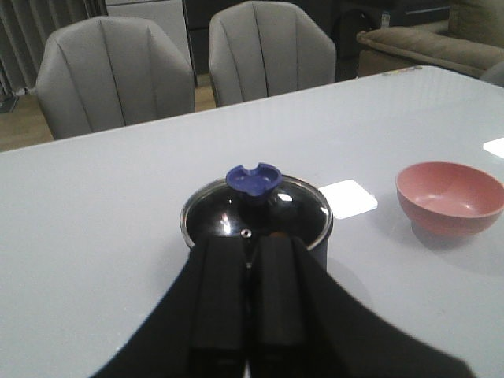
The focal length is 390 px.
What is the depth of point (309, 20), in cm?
138.2
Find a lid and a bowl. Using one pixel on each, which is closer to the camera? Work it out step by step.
Lid: pixel (293, 209), depth ≈ 42.8 cm
Bowl: pixel (450, 198), depth ≈ 55.5 cm
Depths: 42.8 < 55.5
Closer: lid
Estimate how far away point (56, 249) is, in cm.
53.9
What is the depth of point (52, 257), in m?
0.525
